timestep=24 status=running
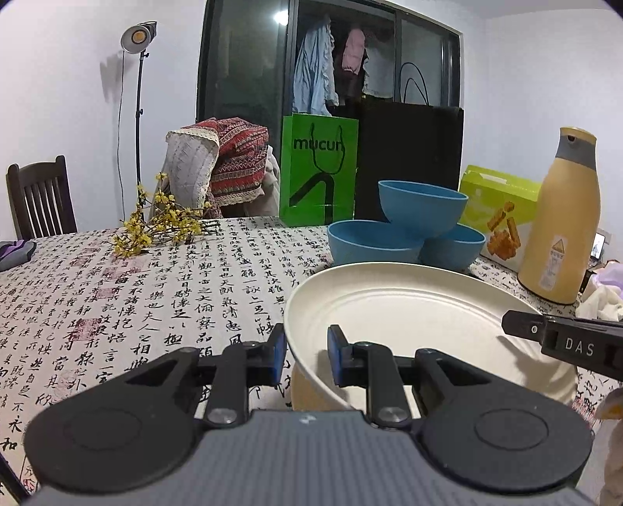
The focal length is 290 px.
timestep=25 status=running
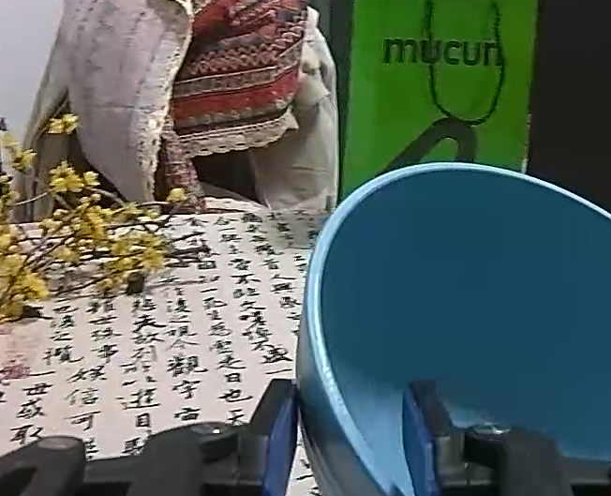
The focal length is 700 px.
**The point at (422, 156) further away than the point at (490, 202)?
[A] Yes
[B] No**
A

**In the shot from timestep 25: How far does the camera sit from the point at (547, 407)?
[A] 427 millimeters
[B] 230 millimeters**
B

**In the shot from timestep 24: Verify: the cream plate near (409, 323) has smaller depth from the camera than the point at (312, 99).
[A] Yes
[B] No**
A

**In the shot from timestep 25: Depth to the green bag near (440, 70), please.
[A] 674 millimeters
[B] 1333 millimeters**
A

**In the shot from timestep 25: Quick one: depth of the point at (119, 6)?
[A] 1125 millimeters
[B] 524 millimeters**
A

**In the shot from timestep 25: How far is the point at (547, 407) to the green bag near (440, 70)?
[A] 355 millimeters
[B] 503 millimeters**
B

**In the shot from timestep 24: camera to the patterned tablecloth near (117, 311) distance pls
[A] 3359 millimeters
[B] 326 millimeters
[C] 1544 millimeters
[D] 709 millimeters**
B

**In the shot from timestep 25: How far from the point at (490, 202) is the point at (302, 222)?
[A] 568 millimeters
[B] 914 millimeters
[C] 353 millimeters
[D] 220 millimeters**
A

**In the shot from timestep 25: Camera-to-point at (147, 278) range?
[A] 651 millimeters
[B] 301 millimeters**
A

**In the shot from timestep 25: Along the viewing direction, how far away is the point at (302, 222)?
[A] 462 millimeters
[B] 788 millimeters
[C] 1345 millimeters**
B

